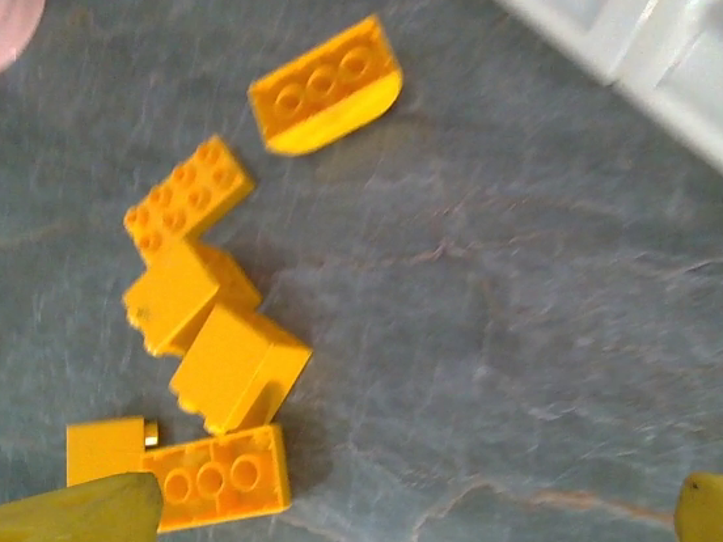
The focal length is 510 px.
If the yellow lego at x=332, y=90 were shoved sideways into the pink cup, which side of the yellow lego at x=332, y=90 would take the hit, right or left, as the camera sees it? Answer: Left.
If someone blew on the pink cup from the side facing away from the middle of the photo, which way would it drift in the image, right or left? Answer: Right.
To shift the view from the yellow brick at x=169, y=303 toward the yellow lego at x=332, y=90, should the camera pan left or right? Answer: Right.
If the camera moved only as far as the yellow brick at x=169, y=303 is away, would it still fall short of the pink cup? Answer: Yes.
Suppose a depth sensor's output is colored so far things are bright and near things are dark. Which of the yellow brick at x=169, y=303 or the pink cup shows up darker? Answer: The yellow brick.
